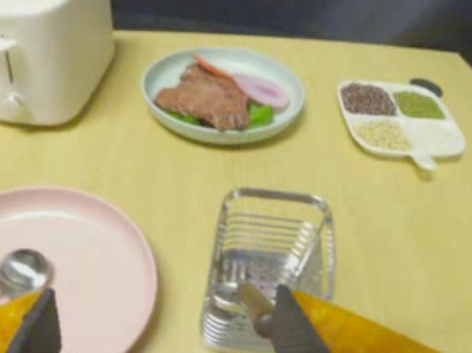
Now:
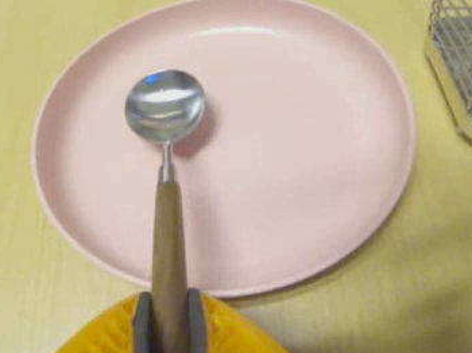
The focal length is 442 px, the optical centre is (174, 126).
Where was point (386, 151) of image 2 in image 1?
[124, 341]
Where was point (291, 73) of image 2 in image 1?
[97, 263]
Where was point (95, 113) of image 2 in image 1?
out of view
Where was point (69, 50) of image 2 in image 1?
out of view
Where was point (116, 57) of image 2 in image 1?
out of view
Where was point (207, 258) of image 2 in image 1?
out of view
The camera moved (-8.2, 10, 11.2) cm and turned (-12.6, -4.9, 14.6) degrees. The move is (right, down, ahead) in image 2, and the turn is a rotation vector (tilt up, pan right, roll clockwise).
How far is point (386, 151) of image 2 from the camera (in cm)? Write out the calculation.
Match in image 1: (124, 341)
Lens distortion: too large to triangulate
Depth by eye ≈ 21.0 cm
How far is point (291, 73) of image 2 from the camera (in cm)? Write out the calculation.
Match in image 1: (97, 263)
Lens distortion: too large to triangulate
Depth by eye ≈ 26.9 cm
